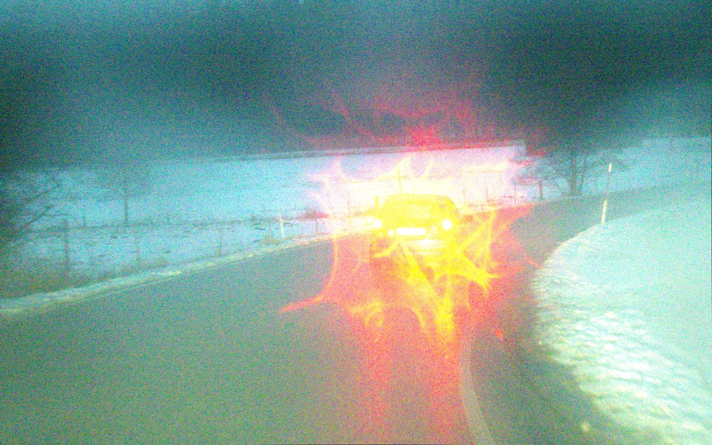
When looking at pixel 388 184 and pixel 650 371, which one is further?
pixel 388 184

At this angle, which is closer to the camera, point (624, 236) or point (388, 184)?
point (388, 184)

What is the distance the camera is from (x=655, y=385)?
10673mm

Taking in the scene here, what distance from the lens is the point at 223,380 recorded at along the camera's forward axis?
1070 centimetres

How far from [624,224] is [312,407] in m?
37.8

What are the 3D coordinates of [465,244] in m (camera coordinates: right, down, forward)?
(1.98, 0.47, 22.60)

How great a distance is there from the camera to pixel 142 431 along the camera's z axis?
8250mm

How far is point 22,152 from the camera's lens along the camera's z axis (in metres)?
23.8

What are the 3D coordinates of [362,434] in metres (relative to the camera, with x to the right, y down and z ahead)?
(0.06, 1.43, 8.42)

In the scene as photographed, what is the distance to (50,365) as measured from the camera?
37.4 ft

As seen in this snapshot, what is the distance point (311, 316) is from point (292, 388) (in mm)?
5772

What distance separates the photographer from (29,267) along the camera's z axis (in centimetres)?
2220

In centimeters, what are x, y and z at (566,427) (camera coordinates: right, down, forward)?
(147, 144, 881)

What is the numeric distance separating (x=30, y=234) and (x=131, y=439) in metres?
15.2

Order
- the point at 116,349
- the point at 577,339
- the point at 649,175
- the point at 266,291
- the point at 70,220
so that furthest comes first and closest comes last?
the point at 649,175
the point at 70,220
the point at 266,291
the point at 577,339
the point at 116,349

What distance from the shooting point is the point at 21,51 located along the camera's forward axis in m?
22.6

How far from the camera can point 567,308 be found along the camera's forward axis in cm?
1789

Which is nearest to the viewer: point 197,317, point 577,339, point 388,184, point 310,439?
point 310,439

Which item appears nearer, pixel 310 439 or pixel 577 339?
pixel 310 439

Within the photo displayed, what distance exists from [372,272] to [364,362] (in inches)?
434

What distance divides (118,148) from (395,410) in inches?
655

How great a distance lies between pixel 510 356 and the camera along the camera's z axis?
1265cm

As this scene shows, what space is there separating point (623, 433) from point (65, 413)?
390cm
